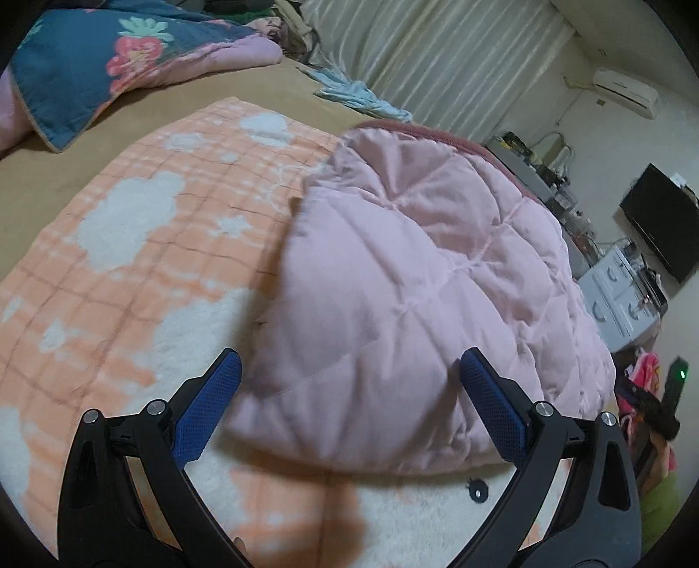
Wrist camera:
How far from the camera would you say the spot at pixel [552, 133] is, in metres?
Somewhere near 1.966 metres.

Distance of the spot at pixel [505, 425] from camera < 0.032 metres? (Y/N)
N

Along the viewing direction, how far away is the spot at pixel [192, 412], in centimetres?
The spot at pixel [192, 412] sits about 6.6 centimetres away.

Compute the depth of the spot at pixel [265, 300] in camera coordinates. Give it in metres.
That's 0.201 metres.

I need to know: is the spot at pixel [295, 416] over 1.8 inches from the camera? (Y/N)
Y

